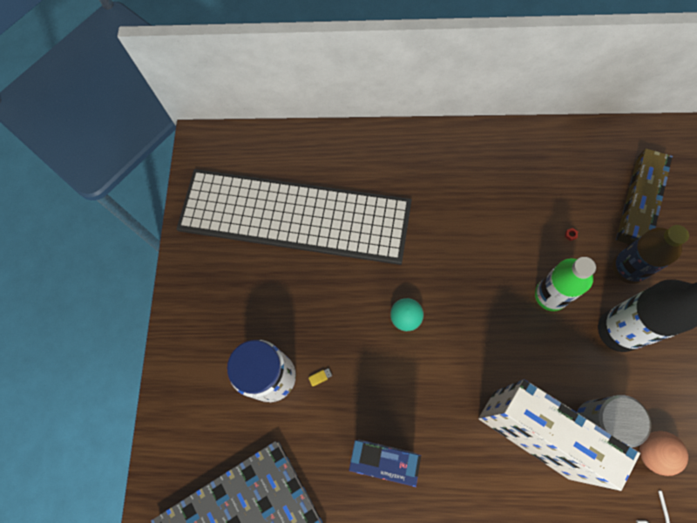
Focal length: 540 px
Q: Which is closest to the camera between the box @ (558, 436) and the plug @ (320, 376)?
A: box
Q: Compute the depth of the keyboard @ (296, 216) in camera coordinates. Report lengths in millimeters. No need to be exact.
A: 1019
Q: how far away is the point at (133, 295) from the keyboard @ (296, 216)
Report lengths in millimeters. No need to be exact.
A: 870
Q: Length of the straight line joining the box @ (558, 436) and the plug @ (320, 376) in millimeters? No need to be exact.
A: 397
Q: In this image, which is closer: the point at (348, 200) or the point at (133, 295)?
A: point at (348, 200)
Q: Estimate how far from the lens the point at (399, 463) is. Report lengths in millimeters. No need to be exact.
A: 724
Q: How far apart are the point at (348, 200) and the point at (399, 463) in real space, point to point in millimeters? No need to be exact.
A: 493
